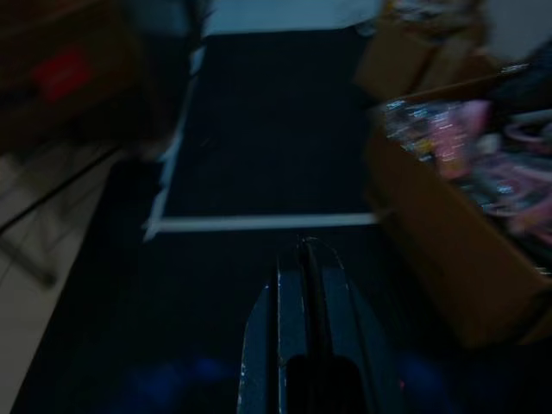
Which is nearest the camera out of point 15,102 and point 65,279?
point 15,102
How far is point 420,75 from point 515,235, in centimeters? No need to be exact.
approximately 72 cm
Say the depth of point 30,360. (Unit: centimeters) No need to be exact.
approximately 79 cm
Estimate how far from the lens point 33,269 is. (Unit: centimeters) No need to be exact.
approximately 86 cm
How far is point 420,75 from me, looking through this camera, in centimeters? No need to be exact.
approximately 112 cm
